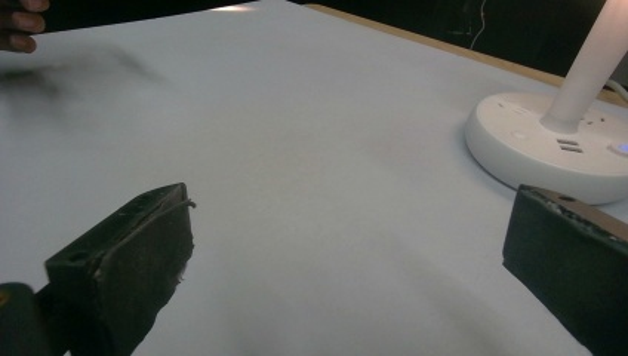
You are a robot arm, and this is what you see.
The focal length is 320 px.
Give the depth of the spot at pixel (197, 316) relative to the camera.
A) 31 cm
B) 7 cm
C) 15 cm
C
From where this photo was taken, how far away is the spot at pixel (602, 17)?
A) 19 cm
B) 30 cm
A
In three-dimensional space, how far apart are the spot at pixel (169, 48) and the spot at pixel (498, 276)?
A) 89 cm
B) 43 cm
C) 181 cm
B
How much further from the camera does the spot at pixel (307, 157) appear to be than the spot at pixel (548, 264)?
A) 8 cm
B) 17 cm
B
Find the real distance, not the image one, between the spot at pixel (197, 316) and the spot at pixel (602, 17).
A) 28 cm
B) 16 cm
A
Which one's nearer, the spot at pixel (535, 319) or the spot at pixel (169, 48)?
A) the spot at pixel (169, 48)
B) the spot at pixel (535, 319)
B
